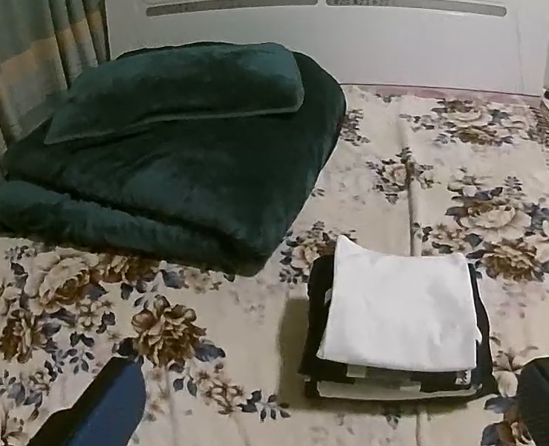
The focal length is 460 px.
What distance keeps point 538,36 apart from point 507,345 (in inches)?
51.23

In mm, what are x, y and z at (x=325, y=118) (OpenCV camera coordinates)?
(133, -277, 1188)

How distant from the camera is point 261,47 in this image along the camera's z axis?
4.141 ft

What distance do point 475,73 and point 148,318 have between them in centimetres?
142.6

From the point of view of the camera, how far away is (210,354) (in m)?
0.79

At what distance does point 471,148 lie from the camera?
124.8 cm

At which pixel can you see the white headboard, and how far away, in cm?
(325, 19), 155.7 cm

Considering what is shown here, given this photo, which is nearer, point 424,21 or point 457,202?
point 457,202

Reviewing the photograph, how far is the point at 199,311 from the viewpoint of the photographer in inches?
34.30

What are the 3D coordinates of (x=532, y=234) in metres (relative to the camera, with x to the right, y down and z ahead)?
(0.598, 0.026, 0.947)

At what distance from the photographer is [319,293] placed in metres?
0.71

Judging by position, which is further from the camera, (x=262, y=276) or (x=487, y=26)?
(x=487, y=26)

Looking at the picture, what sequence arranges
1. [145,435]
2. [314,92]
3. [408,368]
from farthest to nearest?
[314,92] > [145,435] > [408,368]

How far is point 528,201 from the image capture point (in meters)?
1.04

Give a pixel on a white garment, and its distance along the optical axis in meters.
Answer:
[403, 307], 0.638 meters

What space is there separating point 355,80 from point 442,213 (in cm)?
81.1

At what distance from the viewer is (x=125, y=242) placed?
981mm

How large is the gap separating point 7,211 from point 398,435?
1034 millimetres

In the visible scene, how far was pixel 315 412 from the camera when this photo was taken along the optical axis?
692 mm
